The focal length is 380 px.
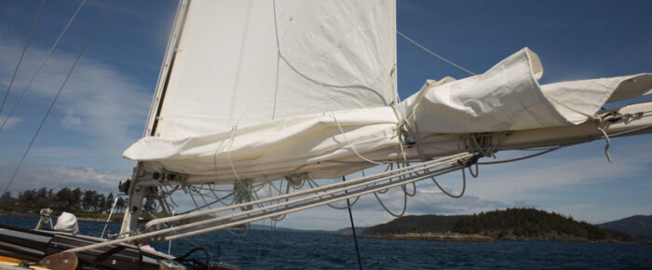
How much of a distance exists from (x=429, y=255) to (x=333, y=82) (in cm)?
2902

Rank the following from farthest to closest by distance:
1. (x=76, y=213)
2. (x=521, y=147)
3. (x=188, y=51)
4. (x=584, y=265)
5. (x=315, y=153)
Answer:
(x=76, y=213) → (x=584, y=265) → (x=188, y=51) → (x=315, y=153) → (x=521, y=147)

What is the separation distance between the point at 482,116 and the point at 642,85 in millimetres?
891

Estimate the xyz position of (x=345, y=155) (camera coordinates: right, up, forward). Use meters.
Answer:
(0.16, -0.17, 3.12)

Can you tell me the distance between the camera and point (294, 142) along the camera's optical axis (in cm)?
326

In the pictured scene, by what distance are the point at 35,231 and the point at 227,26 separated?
284 cm

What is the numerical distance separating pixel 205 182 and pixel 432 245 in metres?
59.6

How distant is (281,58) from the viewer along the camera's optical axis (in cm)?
417

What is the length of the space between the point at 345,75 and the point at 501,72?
177 cm

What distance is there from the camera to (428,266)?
1889 centimetres

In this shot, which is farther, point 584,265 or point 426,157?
point 584,265

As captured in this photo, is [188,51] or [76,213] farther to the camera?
[76,213]

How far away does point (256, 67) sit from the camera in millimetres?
4273

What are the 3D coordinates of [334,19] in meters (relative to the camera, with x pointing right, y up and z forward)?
(0.09, 1.22, 3.98)

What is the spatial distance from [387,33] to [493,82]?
1.71 meters

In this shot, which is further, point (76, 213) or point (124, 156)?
point (76, 213)

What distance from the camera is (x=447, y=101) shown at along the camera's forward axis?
2.51 m

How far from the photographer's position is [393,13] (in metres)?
3.88

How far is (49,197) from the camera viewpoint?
75.0 m

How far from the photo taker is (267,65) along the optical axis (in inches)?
166

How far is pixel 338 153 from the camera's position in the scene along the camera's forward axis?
123 inches

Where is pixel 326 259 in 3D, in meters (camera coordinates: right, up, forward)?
(0.02, -6.30, 19.09)

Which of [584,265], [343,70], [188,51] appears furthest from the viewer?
[584,265]
